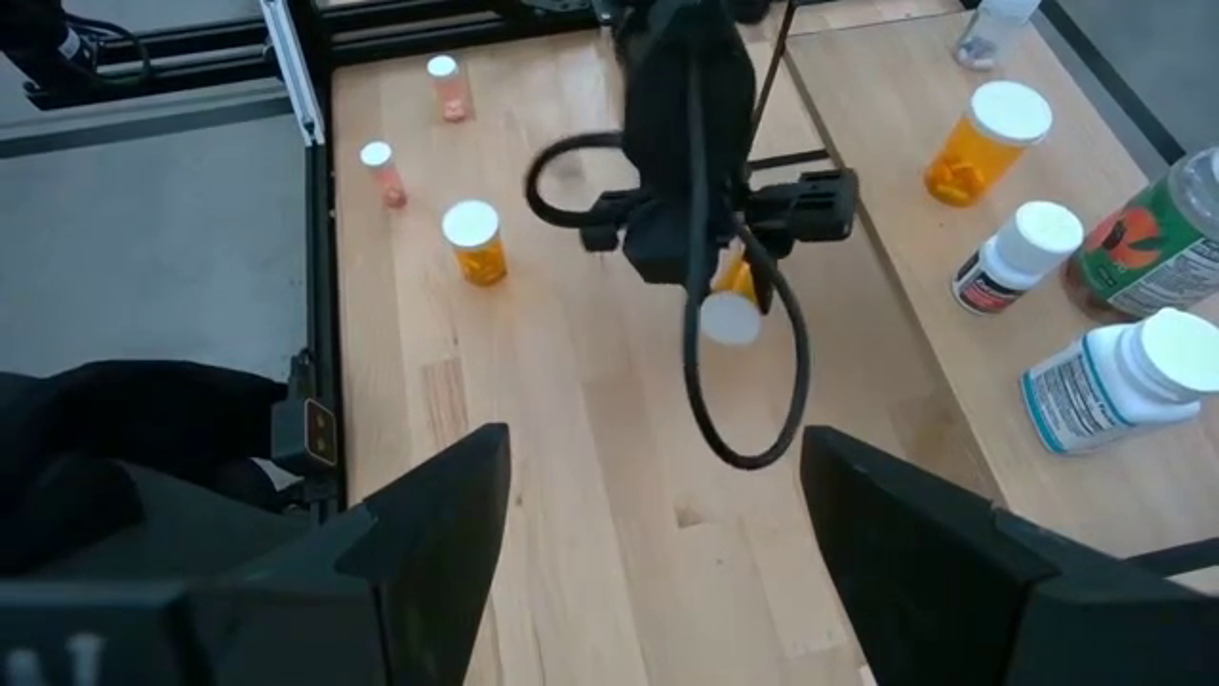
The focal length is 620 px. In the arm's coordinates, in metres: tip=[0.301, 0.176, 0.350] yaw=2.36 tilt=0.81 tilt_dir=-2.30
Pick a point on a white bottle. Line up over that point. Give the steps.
White bottle: at (1124, 383)
Spot straight below the gripper: (656, 595)
Gap right in the picture ≈ 0.222 m
Gap up in the picture ≈ 0.079 m
Picture right, in the arm's axes = (cos(yaw), sin(yaw)) = (cos(2.36), sin(2.36)) = (-0.710, 0.704)
Picture up, in the arm's axes = (-sin(yaw), cos(yaw)) = (-0.704, -0.710)
Move = gap right × picture right + gap up × picture up = 0.222 × (-0.710, 0.704) + 0.079 × (-0.704, -0.710) = (-0.213, 0.100) m
Goal = tip + move = (0.301, 0.176) + (-0.213, 0.100) = (0.088, 0.276) m
Distance to move = √((-0.213)² + 0.100²) = 0.235 m
Lined up before the move (within 0.02 m)? 0.235 ≥ 0.02, so no
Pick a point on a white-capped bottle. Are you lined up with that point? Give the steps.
White-capped bottle: at (1035, 241)
Spot straight below the gripper: (656, 595)
Gap right in the picture ≈ 0.198 m
Gap up in the picture ≈ 0.156 m
Picture right, in the arm's axes = (cos(yaw), sin(yaw)) = (cos(2.36), sin(2.36)) = (-0.710, 0.704)
Picture up, in the arm's axes = (-sin(yaw), cos(yaw)) = (-0.704, -0.710)
Move = gap right × picture right + gap up × picture up = 0.198 × (-0.710, 0.704) + 0.156 × (-0.704, -0.710) = (-0.250, 0.029) m
Goal = tip + move = (0.301, 0.176) + (-0.250, 0.029) = (0.051, 0.205) m
Distance to move = √((-0.250)² + 0.029²) = 0.252 m
Lined up (within 0.02 m)? 0.252 ≥ 0.02, so no
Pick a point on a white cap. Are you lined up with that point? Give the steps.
White cap: at (1010, 107)
Spot straight below the gripper: (656, 595)
Gap right in the picture ≈ 0.211 m
Gap up in the picture ≈ 0.249 m
Picture right, in the arm's axes = (cos(yaw), sin(yaw)) = (cos(2.36), sin(2.36)) = (-0.710, 0.704)
Picture up, in the arm's axes = (-sin(yaw), cos(yaw)) = (-0.704, -0.710)
Move = gap right × picture right + gap up × picture up = 0.211 × (-0.710, 0.704) + 0.249 × (-0.704, -0.710) = (-0.325, -0.028) m
Goal = tip + move = (0.301, 0.176) + (-0.325, -0.028) = (-0.024, 0.148) m
Distance to move = √((-0.325)² + (-0.028)²) = 0.326 m
Lined up (within 0.02 m)? 0.326 ≥ 0.02, so no
